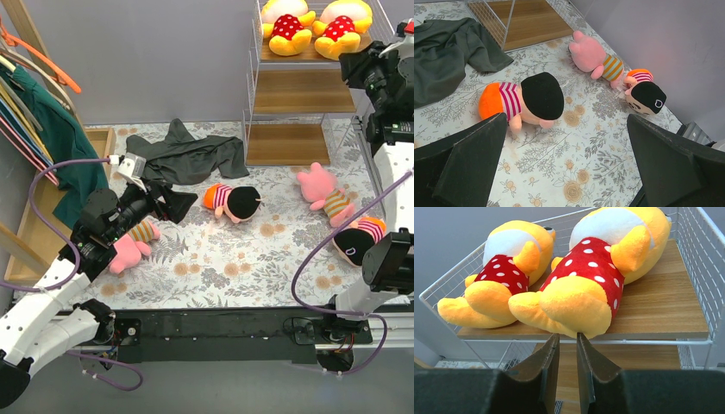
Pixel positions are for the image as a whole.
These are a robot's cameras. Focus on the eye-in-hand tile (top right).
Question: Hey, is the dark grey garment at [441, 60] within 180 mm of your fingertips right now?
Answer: no

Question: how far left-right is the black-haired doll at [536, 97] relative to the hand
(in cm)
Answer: left by 6.4 cm

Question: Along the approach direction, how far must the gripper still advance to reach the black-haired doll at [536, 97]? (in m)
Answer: 0.173 m

